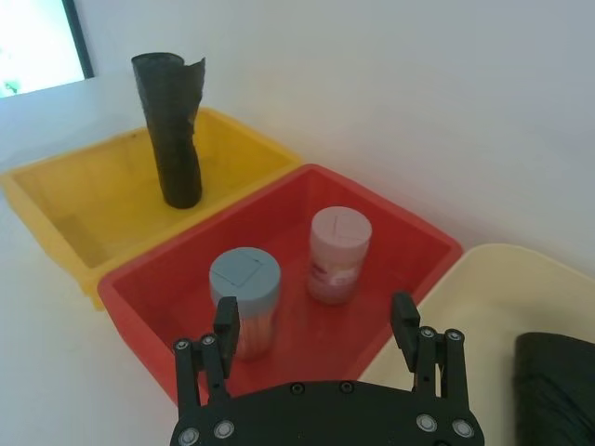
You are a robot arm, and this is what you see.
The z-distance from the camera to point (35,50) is 0.776 meters.
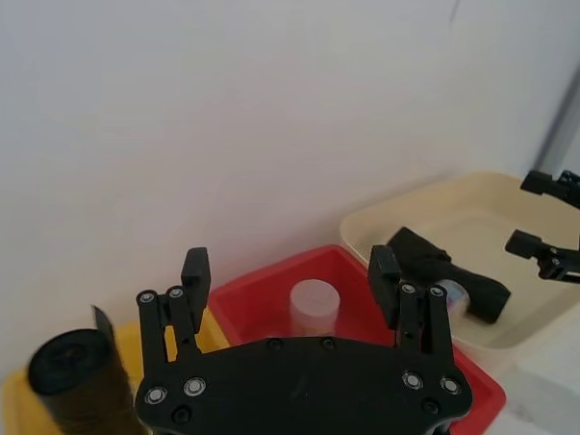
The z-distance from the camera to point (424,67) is 0.486 meters.
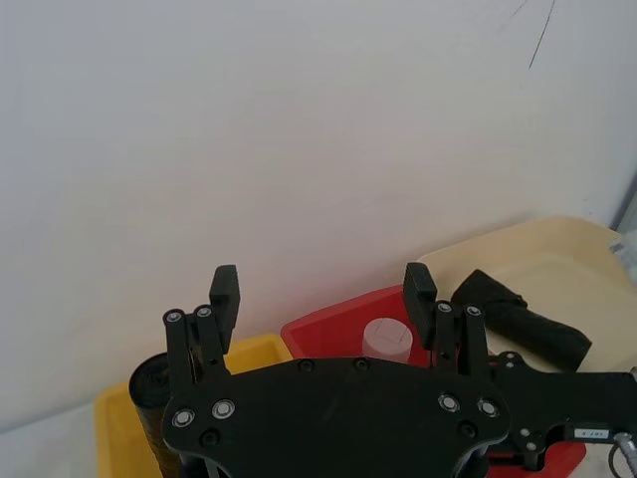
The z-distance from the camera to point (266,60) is 0.344 meters.
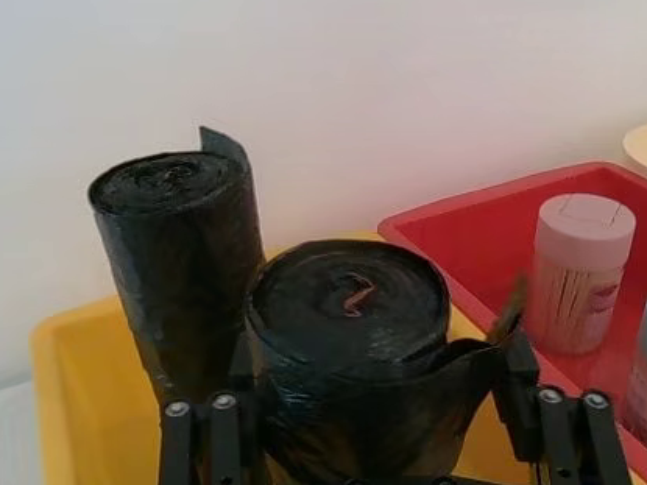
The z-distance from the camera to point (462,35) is 0.411 meters.
